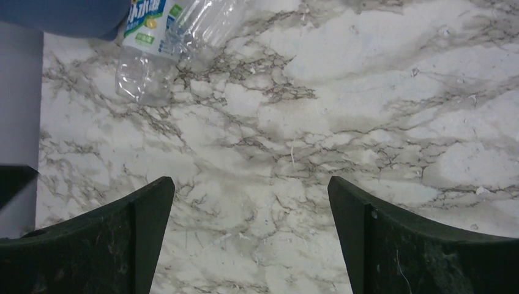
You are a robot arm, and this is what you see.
(1) How far the fingers are from the bottle @ (175, 30), in centimeters? Reply in plain English.
Solution: My estimate: 28.5 centimetres.
